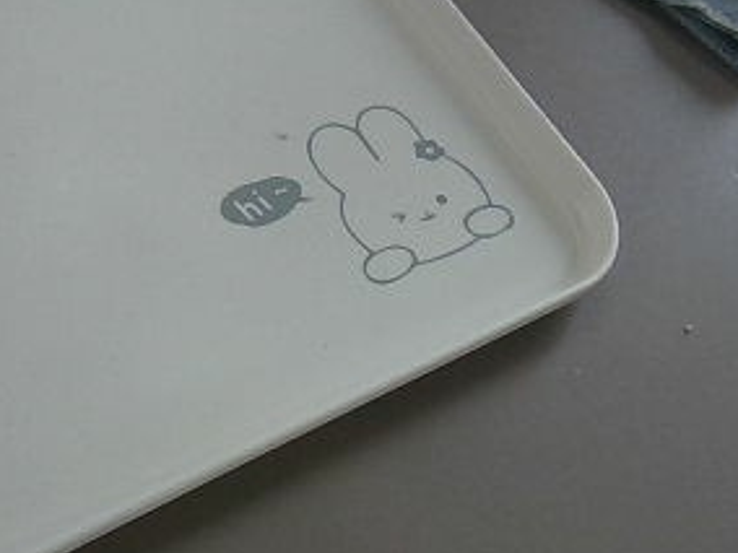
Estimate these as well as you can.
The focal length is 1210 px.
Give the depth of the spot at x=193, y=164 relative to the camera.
roughly 39.5 centimetres

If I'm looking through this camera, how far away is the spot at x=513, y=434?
roughly 36.4 centimetres

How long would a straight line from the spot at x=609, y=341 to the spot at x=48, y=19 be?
roughly 21.1 centimetres

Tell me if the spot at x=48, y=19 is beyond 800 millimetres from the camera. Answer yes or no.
no

